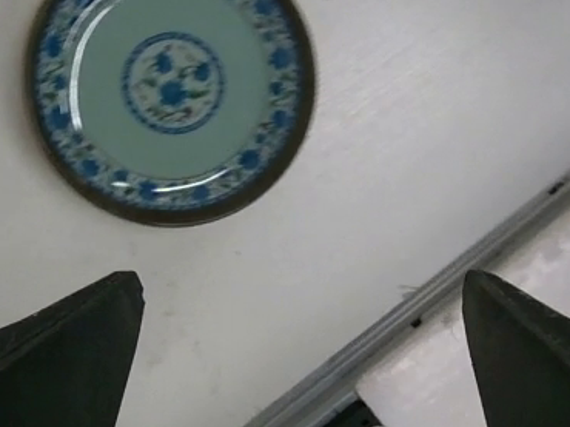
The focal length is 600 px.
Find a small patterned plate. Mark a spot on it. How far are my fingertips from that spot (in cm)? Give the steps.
Where the fingertips would meet: pixel (297, 284), depth ≈ 14.9 cm
Small patterned plate: pixel (171, 59), depth ≈ 31.5 cm
Ahead = object depth - fingertip depth = 31.5 - 14.9 = 16.6 cm
Right of the fingertips ≈ -7.3 cm
Down from the fingertips ≈ -9.9 cm
Distance = sqrt(ahead^2 + right^2 + down^2) = sqrt(16.6^2 + (-7.3)^2 + (-9.9)^2) = 20.7 cm
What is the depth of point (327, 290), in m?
0.418
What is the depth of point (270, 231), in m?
0.384
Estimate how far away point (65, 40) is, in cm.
28.7
